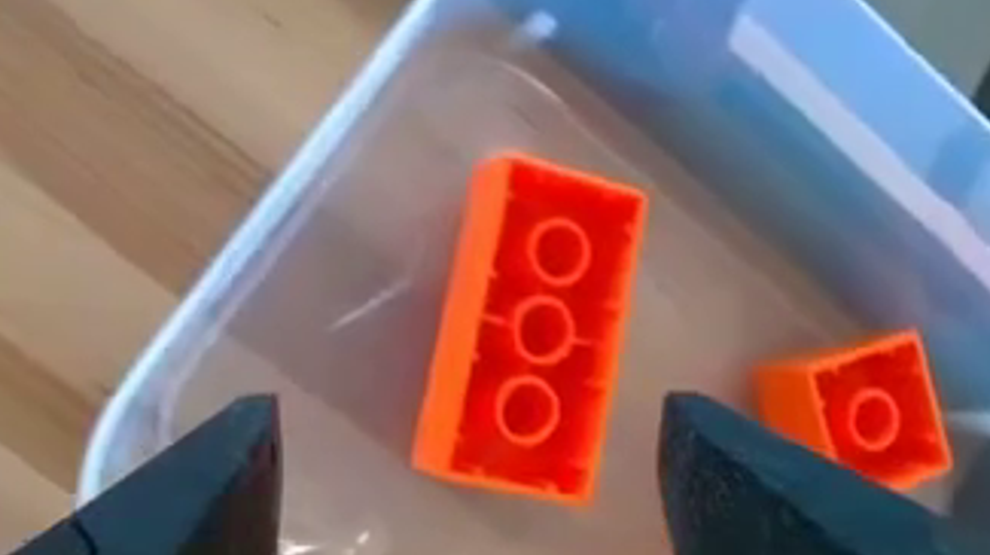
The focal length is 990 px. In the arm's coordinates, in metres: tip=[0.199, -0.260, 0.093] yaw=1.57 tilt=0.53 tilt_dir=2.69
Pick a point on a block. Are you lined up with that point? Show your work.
Block: pixel (546, 236)
Spot straight below the gripper: (311, 405)
Gap right in the picture ≈ 0.043 m
Gap up in the picture ≈ 0.035 m
Picture right, in the arm's axes = (cos(yaw), sin(yaw)) = (cos(1.57), sin(1.57)) = (0.001, 1.000)
Picture up, in the arm's axes = (-sin(yaw), cos(yaw)) = (-1.000, 0.001)
Move = gap right × picture right + gap up × picture up = 0.043 × (0.001, 1.000) + 0.035 × (-1.000, 0.001) = (-0.035, 0.043) m
Goal = tip + move = (0.199, -0.260) + (-0.035, 0.043) = (0.164, -0.217) m
Distance to move = √((-0.035)² + 0.043²) = 0.055 m
Lined up (within 0.02 m)? 0.055 ≥ 0.02, so no
